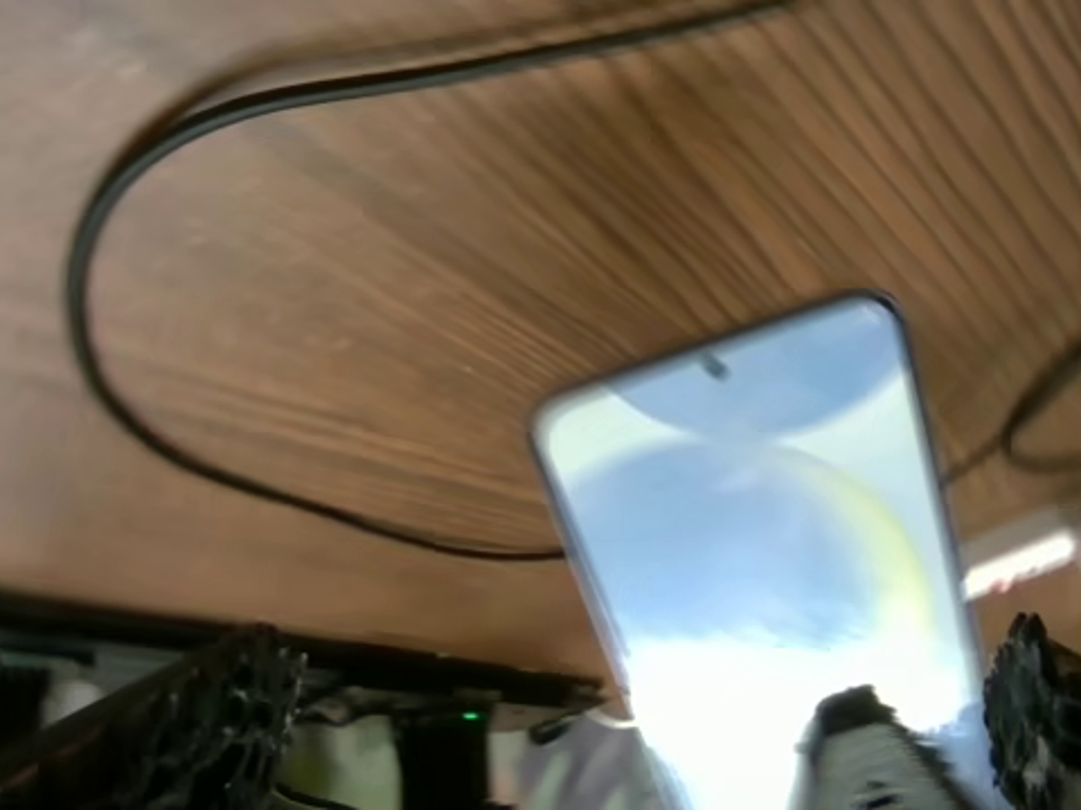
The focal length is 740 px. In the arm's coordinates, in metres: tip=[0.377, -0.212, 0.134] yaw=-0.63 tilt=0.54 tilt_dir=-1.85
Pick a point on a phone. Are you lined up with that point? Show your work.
Phone: pixel (737, 462)
Spot straight below the gripper: (531, 71)
Offset right in the image ≈ 0.025 m
Offset up in the image ≈ -0.025 m
Image right, in the arm's axes = (cos(yaw), sin(yaw)) = (cos(-0.63), sin(-0.63)) = (0.808, -0.589)
Image up, in the arm's axes = (-sin(yaw), cos(yaw)) = (0.589, 0.808)
Move = offset right * image right + offset up * image up = 0.025 * (0.808, -0.589) + (-0.025) * (0.589, 0.808) = (0.005, -0.035) m
Goal = tip + move = (0.377, -0.212) + (0.005, -0.035) = (0.382, -0.247) m
Distance to move = sqrt(0.005^2 + (-0.035)^2) = 0.035 m
Lined up (within 0.02 m)? 0.035 >= 0.02, so no
